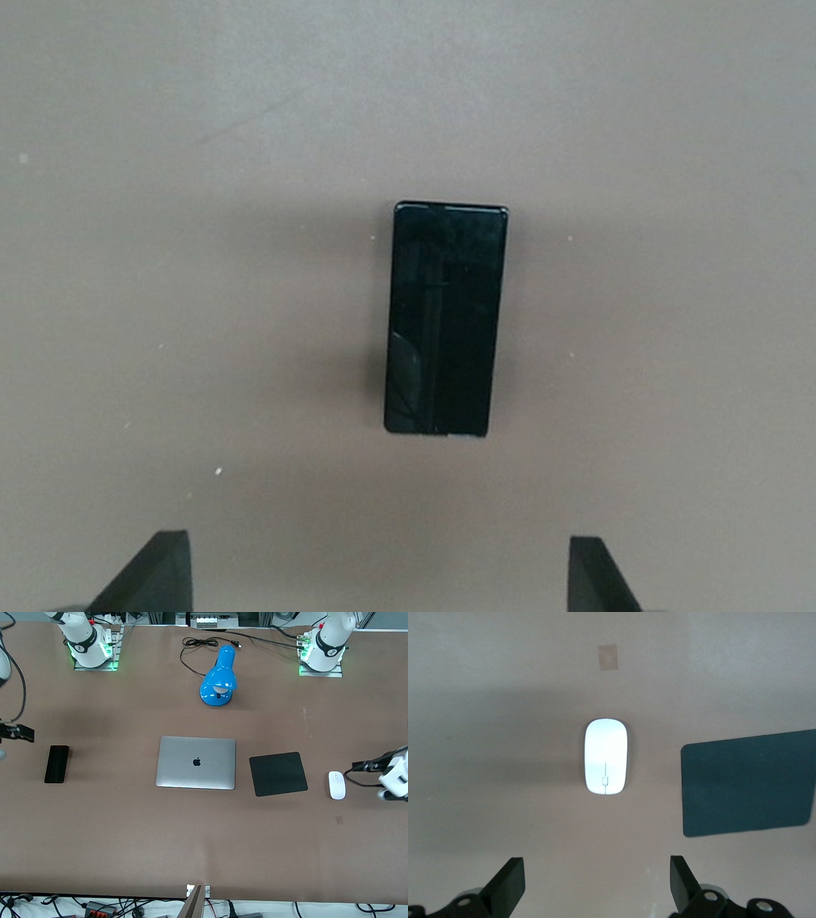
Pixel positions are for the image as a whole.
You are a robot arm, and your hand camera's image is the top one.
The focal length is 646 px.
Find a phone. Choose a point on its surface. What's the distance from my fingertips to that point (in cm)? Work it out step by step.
Where the fingertips would meet: at (385, 550), depth ≈ 16.4 cm
Phone: at (448, 319), depth ≈ 41.6 cm
Ahead = object depth - fingertip depth = 41.6 - 16.4 = 25.2 cm
Right of the fingertips ≈ 2.4 cm
Down from the fingertips ≈ -5.8 cm
Straight-line distance = √(ahead² + right² + down²) = √(25.2² + 2.4² + (-5.8)²) = 26.0 cm
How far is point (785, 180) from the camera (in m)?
0.415
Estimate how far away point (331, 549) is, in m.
0.473
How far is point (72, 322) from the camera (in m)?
0.416
